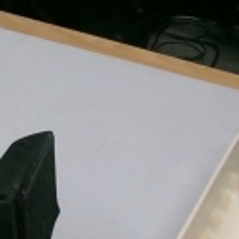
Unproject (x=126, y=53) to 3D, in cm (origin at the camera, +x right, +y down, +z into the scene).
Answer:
(1.1, -9.7, 60.3)

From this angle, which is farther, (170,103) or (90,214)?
(170,103)

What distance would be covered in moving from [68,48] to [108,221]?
0.316m

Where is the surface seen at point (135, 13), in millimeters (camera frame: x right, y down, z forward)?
(74, -473, 1820)

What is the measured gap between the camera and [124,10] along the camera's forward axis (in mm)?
1750

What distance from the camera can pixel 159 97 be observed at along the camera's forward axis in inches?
19.04

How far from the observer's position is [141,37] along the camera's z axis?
1874 mm

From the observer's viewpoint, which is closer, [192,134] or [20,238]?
[20,238]

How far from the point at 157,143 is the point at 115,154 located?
47 millimetres

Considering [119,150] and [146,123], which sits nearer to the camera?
[119,150]

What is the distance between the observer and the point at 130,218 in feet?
1.140

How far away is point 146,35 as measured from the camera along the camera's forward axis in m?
1.897

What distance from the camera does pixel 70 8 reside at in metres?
1.730

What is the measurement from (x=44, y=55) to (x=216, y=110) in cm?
25.8

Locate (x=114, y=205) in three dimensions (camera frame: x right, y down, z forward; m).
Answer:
(-0.005, 0.079, 0.359)

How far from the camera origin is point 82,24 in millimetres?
1840

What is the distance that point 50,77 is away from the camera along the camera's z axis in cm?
52.8

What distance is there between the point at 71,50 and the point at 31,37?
0.080 metres

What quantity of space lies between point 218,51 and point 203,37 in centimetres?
14.4

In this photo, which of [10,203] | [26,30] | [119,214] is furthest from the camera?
[26,30]

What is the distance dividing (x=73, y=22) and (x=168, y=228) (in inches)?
60.83

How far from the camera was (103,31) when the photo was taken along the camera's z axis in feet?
6.106

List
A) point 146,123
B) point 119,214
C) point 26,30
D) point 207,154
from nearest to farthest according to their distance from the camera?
point 119,214
point 207,154
point 146,123
point 26,30
